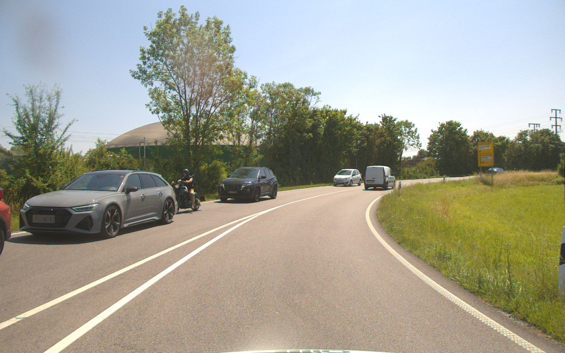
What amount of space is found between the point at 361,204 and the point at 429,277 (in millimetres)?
14505

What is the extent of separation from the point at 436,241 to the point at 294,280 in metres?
4.02

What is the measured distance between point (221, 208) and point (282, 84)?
2751 cm

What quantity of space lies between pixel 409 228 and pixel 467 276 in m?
5.22

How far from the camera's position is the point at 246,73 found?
27.6 meters

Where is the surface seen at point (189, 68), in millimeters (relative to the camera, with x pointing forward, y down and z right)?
(28967, -6082, -5943)

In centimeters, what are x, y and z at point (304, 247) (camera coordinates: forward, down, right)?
(968, 143, 35)

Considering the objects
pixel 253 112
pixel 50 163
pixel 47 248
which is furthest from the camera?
pixel 253 112

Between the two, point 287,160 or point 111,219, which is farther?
point 287,160

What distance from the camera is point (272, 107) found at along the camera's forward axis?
41.5 meters

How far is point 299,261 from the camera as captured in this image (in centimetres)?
803

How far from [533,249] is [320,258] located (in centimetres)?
536

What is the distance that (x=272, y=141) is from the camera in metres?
41.9

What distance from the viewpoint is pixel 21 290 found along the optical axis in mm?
6094

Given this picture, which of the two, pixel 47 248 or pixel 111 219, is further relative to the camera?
pixel 111 219

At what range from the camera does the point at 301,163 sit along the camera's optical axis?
43405 mm

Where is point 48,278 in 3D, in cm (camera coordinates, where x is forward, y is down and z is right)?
(665, 139, -335)

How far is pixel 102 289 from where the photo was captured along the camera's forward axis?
20.3 feet

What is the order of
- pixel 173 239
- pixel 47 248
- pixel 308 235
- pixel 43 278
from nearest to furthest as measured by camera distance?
1. pixel 43 278
2. pixel 47 248
3. pixel 173 239
4. pixel 308 235

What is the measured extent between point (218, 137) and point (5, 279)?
2326 centimetres

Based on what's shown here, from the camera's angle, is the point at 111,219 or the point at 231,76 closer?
the point at 111,219

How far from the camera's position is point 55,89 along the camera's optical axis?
56.4ft

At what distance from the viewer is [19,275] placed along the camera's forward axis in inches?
266
